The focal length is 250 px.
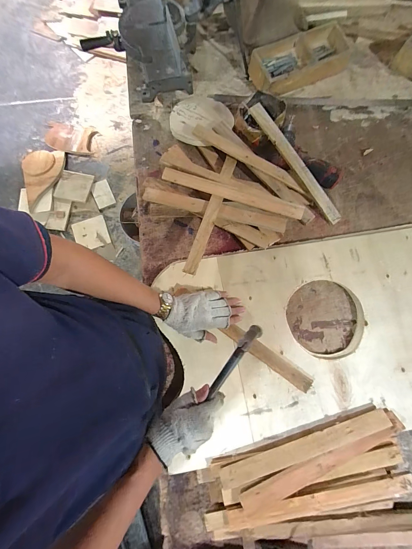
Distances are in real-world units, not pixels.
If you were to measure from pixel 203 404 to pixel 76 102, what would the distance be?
1.98 meters

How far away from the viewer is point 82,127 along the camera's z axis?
1609mm

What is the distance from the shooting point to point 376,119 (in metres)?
0.73

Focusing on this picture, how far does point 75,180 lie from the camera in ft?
4.87

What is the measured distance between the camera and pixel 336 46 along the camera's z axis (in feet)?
2.52

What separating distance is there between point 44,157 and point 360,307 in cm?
183.0

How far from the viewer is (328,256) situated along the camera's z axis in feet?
2.06

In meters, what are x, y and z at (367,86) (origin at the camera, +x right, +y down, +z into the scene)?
(0.479, -0.560, 0.749)

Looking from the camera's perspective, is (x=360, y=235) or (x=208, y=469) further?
(x=360, y=235)

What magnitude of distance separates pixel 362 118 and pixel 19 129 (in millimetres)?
1927

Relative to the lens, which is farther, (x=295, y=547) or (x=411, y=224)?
(x=411, y=224)

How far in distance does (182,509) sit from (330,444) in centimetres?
33.6

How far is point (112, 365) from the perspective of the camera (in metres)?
0.36

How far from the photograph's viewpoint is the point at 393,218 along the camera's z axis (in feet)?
2.19

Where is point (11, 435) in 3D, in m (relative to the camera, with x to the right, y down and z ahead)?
(-0.158, 0.131, 0.204)

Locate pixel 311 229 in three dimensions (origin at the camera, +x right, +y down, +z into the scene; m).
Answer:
(0.283, -0.122, 0.675)

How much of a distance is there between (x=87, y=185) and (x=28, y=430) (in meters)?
1.53

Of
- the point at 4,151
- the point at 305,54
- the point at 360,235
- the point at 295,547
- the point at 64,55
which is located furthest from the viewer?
the point at 64,55

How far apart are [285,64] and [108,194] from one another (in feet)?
3.66

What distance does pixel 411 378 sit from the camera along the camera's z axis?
1.857 feet

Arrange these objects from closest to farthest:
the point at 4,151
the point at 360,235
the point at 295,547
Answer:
the point at 295,547 → the point at 360,235 → the point at 4,151

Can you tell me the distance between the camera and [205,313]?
0.56 meters

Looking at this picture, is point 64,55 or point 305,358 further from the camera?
point 64,55
